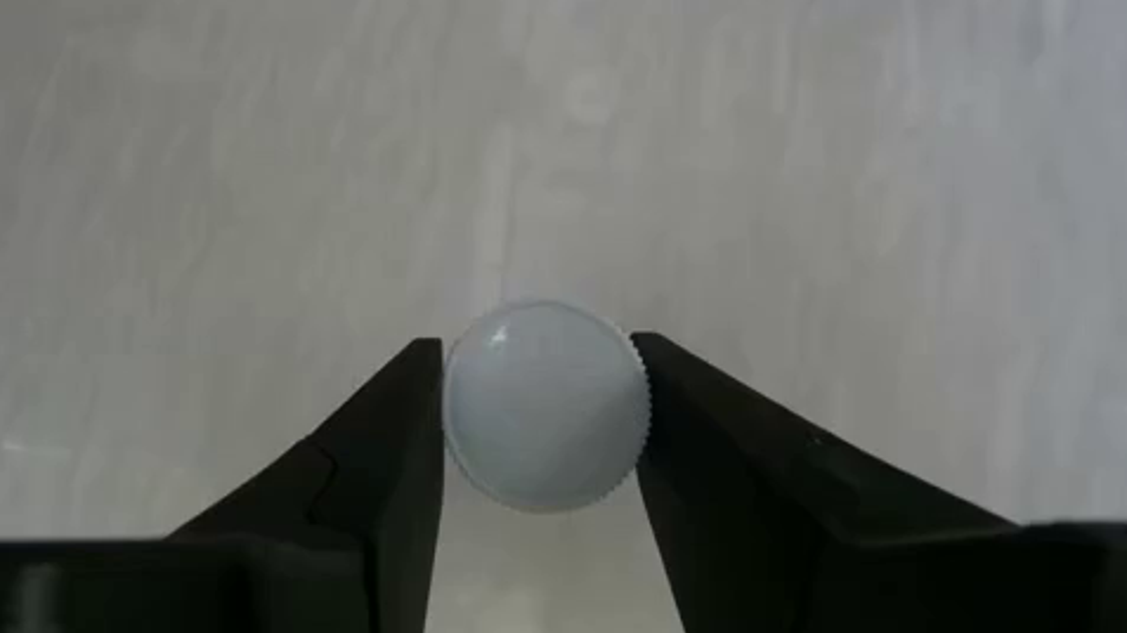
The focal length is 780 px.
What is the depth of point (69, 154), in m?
0.185
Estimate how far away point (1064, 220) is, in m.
0.151
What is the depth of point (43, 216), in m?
0.182
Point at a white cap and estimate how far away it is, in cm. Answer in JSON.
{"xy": [542, 405], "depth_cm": 8.8}
